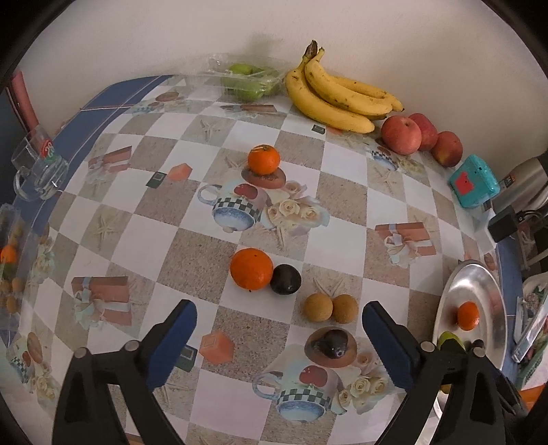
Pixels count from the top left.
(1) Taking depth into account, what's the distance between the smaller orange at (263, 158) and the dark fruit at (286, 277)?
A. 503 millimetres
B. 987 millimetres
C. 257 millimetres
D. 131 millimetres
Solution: D
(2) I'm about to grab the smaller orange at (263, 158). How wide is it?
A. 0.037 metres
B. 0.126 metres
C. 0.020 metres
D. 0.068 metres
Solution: A
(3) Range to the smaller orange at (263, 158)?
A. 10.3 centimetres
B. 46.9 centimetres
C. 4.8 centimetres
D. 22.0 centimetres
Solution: D
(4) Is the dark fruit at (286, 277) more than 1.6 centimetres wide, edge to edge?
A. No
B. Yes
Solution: B
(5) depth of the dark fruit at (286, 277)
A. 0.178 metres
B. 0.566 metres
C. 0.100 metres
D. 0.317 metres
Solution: A
